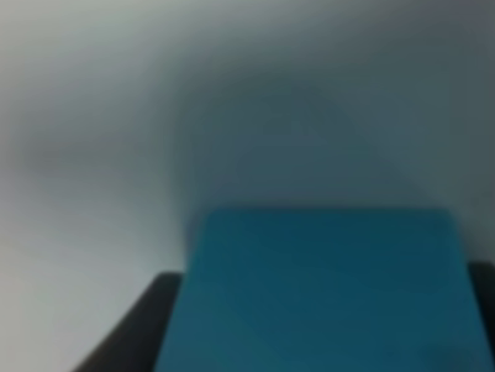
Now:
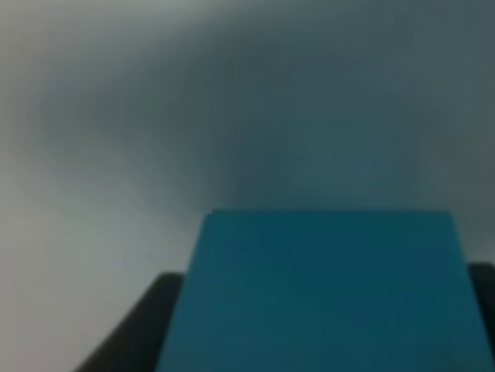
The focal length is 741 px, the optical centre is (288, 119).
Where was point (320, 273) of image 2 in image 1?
moved
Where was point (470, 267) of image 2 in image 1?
on the gripper
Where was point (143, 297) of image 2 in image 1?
on the gripper
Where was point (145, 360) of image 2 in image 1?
on the gripper
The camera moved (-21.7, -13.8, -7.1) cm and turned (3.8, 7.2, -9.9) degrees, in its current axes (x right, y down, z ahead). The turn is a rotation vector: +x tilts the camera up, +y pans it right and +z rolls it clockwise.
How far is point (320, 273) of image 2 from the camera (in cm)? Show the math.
In image 1: it moved, so can't triangulate
Estimated depth ≈ 10.5 cm
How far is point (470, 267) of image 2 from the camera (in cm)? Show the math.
In image 1: it moves with the camera, so can't triangulate
Estimated depth ≈ 11.3 cm
